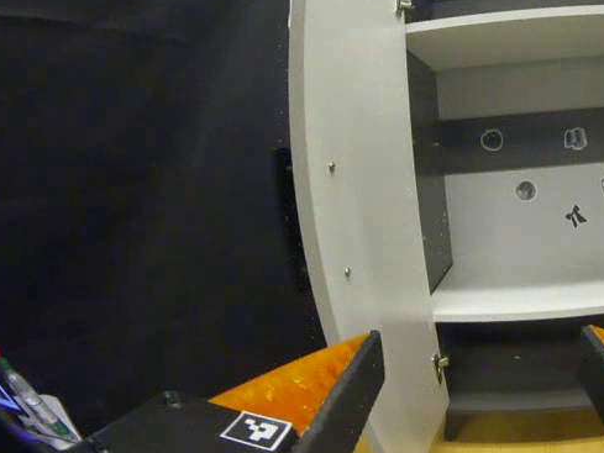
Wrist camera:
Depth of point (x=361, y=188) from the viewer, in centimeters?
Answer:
36.0cm.
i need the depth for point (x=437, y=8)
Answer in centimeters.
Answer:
Close to 61.3cm.
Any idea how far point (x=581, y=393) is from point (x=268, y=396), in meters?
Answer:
approx 0.591m
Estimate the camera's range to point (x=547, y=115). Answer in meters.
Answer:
Depth: 0.571m.
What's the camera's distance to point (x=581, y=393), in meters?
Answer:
0.466m or so.
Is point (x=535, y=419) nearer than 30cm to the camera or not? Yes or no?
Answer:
No
